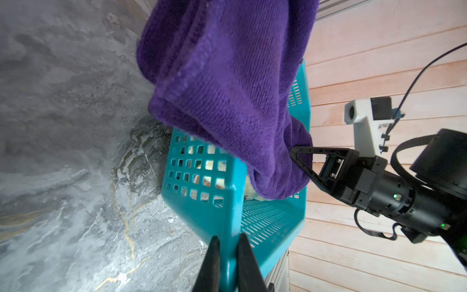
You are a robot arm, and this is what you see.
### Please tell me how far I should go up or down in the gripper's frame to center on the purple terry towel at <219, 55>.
A correction of 9.0cm up.

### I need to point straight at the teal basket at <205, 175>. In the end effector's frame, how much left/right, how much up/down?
Go 1.5cm left and 2.0cm up.

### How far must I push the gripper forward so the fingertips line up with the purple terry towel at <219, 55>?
1.3cm ahead.

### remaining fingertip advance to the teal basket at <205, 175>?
3.6cm along the approach axis.

